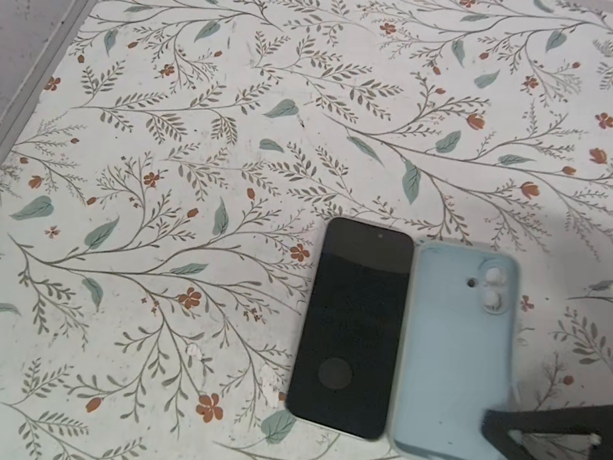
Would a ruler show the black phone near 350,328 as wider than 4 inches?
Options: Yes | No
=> No
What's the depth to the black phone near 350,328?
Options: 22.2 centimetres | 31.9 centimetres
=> 31.9 centimetres
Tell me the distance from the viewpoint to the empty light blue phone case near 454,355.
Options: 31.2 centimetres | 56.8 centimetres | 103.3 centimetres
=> 31.2 centimetres
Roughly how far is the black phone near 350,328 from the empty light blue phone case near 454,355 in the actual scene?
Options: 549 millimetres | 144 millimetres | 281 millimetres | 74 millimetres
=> 74 millimetres
